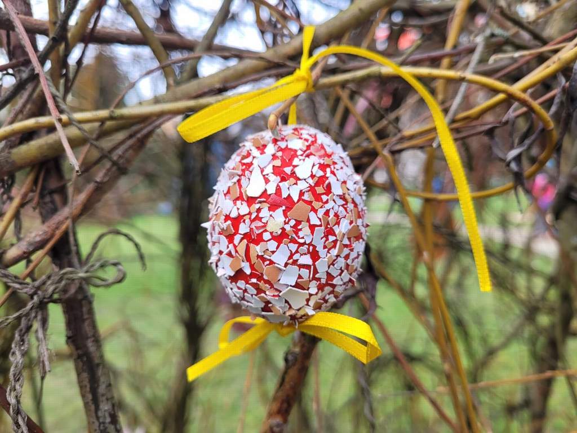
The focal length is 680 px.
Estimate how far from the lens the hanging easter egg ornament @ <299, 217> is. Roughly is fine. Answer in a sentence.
The distance from the camera to the hanging easter egg ornament @ <299, 217> comes out to 0.21 m.

